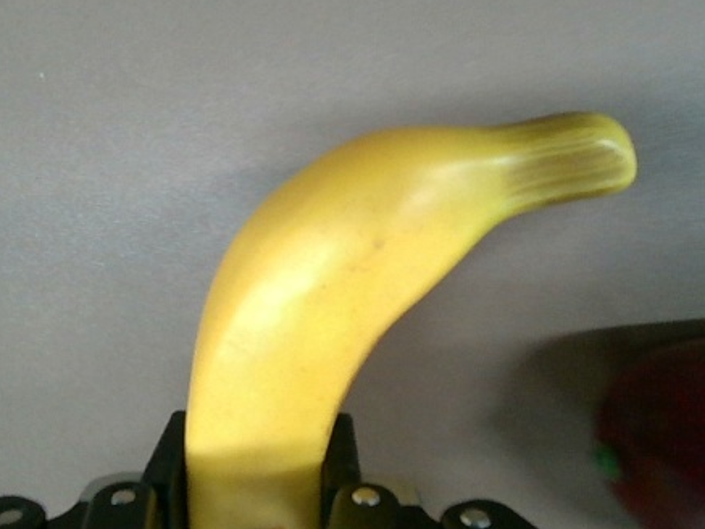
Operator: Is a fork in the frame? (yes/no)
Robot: no
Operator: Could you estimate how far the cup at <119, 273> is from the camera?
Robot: I can't see the cup here.
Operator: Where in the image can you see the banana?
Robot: <358, 308>
